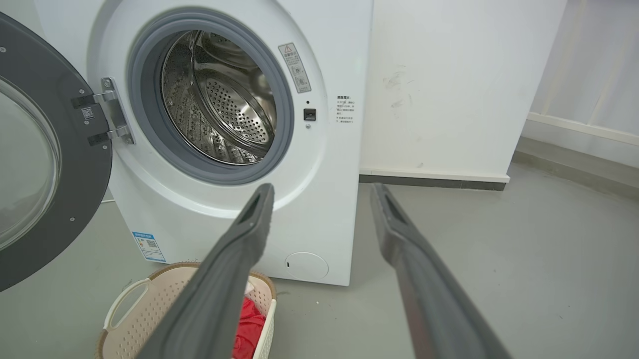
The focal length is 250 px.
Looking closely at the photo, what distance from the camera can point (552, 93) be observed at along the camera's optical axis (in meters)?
1.219

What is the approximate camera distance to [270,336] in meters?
0.475

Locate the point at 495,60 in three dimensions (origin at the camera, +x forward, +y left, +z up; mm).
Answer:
(851, -631, 412)

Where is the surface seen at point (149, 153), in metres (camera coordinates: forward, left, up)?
(0.555, 0.383, 0.054)

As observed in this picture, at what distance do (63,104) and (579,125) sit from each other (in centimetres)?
197.1

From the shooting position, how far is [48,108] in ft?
1.304

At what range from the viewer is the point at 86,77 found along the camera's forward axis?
467mm

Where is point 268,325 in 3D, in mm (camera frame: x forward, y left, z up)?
(443, 89, -270)

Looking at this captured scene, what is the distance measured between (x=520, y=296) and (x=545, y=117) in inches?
44.02

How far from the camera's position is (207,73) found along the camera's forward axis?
0.824 m

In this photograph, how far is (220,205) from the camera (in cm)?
59.1

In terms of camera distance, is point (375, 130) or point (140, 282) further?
point (375, 130)

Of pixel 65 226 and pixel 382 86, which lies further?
pixel 382 86

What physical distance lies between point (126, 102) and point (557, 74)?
1.768 m

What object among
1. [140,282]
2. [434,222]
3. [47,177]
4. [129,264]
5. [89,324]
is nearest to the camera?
[47,177]

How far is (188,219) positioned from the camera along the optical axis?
611 mm

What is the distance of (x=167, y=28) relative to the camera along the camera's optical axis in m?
0.420

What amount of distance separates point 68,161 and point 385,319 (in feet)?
2.474

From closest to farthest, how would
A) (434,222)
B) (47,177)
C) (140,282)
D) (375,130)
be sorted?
(47,177)
(140,282)
(434,222)
(375,130)

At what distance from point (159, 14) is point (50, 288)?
0.842 metres

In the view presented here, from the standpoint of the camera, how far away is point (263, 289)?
21.57 inches

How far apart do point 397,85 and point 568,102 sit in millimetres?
1033

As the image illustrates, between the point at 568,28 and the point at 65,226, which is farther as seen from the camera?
the point at 568,28
